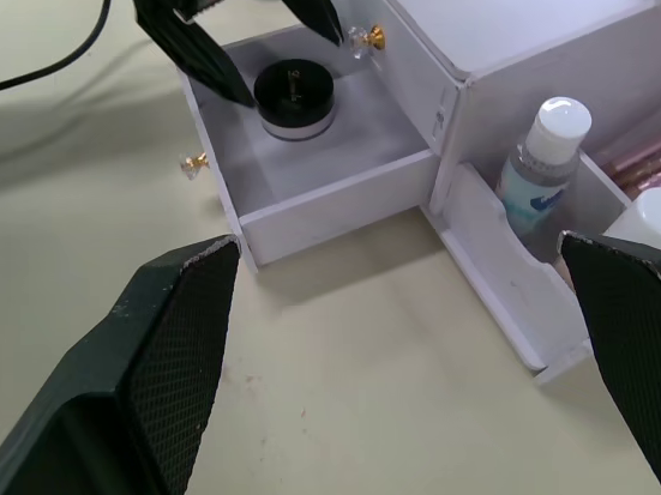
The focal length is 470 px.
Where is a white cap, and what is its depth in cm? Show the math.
Pixel: (563, 120)
Endpoints: (543, 161), (574, 100)
Span in the image = √((574 − 543)² + (161 − 100)²) = 68 px
Physical span ≈ 2.9 cm
Depth = focal length × physical span ÷ span in the image = 470 × 2.9 ÷ 68 = 20.0 cm
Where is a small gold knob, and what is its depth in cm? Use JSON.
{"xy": [192, 167], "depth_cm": 28.6}
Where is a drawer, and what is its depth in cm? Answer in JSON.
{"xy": [373, 140], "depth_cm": 31.9}
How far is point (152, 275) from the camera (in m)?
0.072
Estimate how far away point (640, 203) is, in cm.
17.7
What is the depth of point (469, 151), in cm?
24.6
